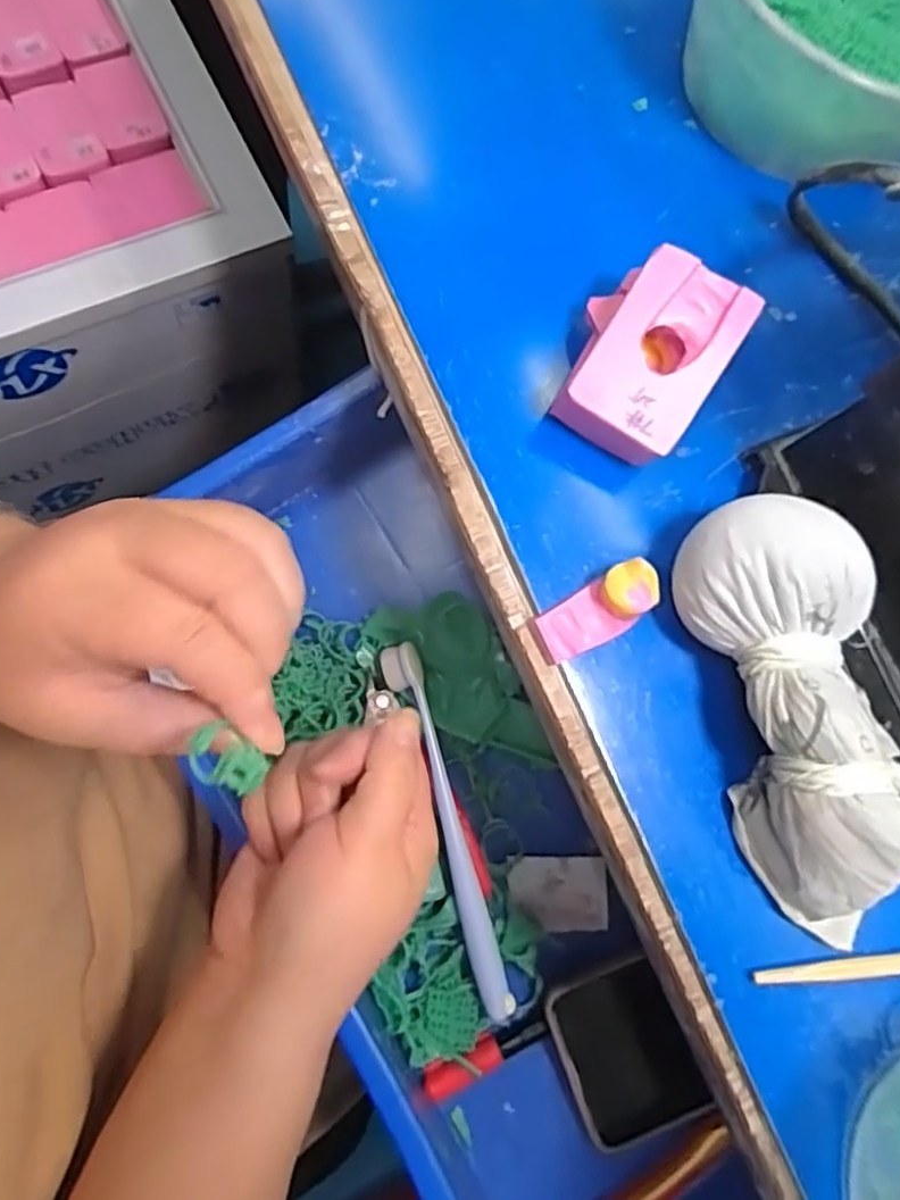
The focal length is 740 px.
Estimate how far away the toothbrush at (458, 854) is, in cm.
38.2
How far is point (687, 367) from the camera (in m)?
0.277
